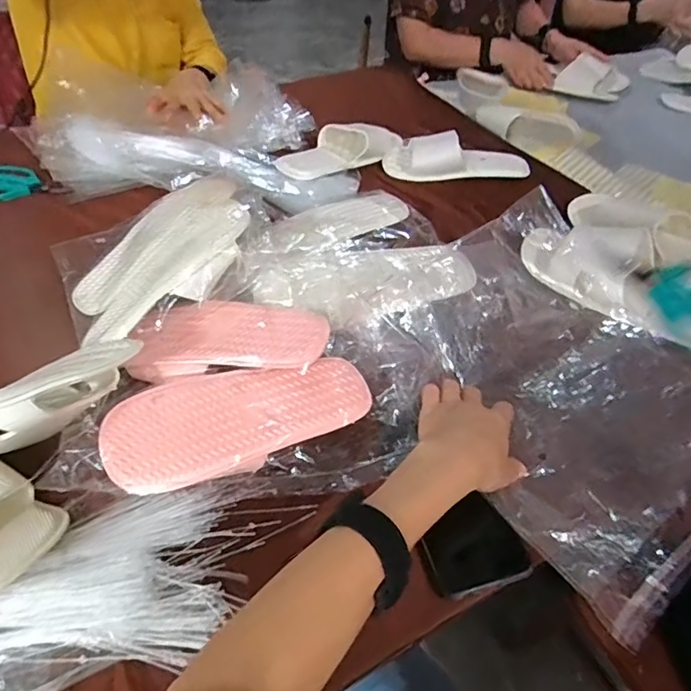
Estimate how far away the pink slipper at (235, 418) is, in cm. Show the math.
Edges: (100, 458), (364, 378)
Actual size across the line of sight ~ 24.6 cm
Size in the image = sqrt((364 - 100)**2 + (458 - 378)**2) = 276 px
Focal length ~ 520 px
Distance from the camera = focal length * actual size / size in the image = 520 * 24.6 / 276 = 46.3 cm
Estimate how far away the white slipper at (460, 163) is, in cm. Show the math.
Edges: (381, 164), (526, 160)
Actual size across the line of sight ~ 23.4 cm
Size in the image = sqrt((526 - 381)**2 + (164 - 160)**2) = 145 px
Distance from the camera = focal length * actual size / size in the image = 520 * 23.4 / 145 = 83.9 cm
